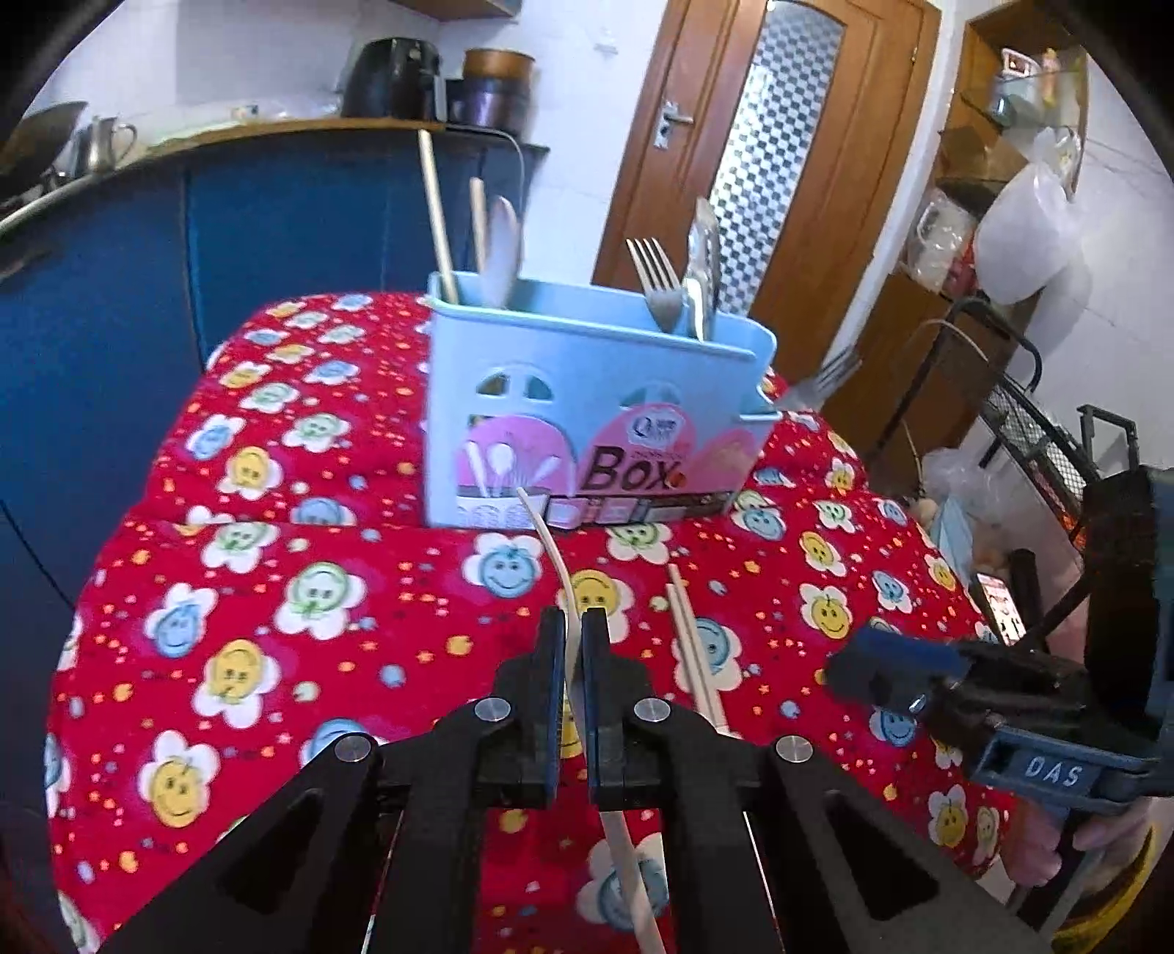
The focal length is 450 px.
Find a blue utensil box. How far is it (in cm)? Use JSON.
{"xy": [560, 395], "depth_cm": 18.3}
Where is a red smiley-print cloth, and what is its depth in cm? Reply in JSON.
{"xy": [221, 650], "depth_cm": 13.8}
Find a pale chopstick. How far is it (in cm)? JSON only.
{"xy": [425, 137], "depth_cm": 16.9}
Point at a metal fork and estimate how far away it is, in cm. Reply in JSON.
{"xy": [808, 395], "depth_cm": 22.9}
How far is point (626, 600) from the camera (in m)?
0.21
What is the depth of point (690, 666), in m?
0.18
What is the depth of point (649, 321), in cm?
23.3
